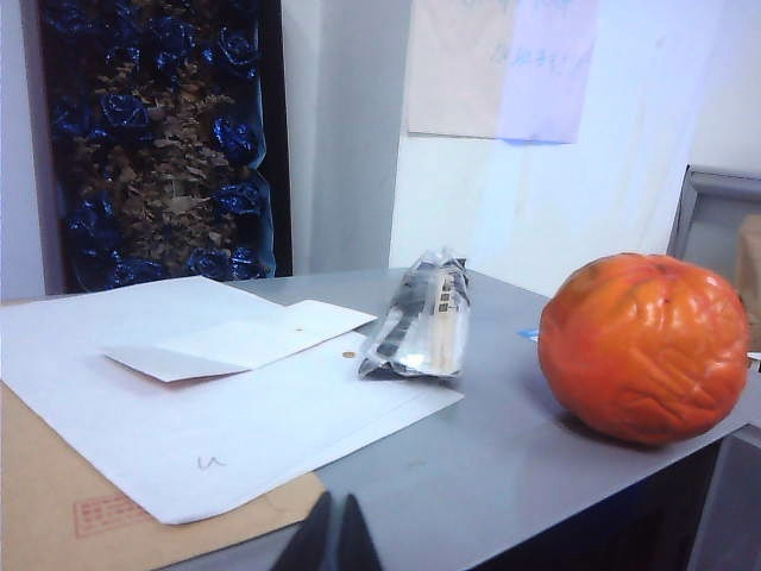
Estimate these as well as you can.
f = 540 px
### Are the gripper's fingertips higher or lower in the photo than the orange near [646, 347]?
lower

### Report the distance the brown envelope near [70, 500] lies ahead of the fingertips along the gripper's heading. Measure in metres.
0.038 metres

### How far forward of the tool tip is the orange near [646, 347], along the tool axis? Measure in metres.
0.091 metres

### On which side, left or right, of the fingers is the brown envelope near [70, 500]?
left

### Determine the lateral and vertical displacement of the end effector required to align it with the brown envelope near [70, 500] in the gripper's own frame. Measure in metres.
left by 0.080 metres and down by 0.046 metres

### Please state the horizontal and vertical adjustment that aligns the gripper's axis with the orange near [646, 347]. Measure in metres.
right by 0.097 metres and down by 0.030 metres

